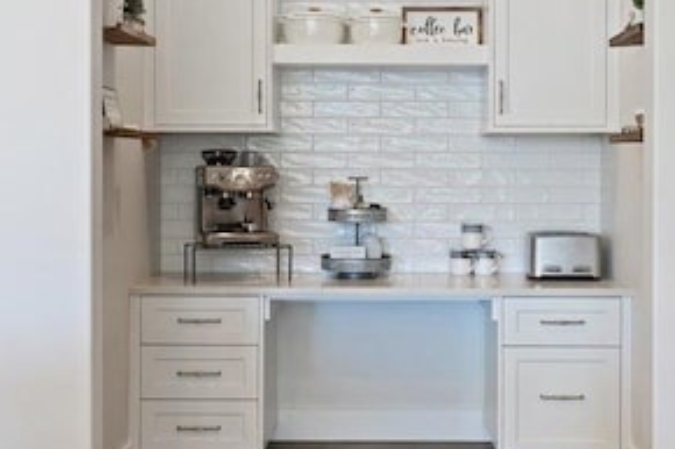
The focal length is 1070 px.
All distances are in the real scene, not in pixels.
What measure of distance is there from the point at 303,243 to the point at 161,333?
2.93 feet

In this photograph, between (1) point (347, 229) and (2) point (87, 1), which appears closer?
(2) point (87, 1)

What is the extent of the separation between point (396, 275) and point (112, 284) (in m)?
1.32

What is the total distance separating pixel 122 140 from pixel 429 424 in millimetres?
1906

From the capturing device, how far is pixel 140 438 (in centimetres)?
438

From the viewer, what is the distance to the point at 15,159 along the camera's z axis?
3.02m

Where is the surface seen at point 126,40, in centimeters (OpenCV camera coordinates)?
(-75, -66, 386)

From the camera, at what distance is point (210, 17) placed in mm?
4538

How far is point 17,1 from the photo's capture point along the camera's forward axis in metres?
3.01

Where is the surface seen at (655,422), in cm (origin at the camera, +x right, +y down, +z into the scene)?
(88, 55, 293)

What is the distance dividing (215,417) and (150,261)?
2.76 feet

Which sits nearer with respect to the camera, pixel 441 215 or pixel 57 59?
pixel 57 59

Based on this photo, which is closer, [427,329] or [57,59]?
[57,59]

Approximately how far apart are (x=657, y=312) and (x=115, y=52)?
89.0 inches

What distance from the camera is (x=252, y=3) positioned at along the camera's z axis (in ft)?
14.9

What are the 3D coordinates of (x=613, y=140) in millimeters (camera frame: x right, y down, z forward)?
(1062, -323, 4064)

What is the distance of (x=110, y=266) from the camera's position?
4039 millimetres

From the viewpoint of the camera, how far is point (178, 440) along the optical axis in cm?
437

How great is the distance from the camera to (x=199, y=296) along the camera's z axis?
14.3 feet

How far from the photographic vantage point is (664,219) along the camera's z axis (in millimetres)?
2923

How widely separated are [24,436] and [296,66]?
226 cm
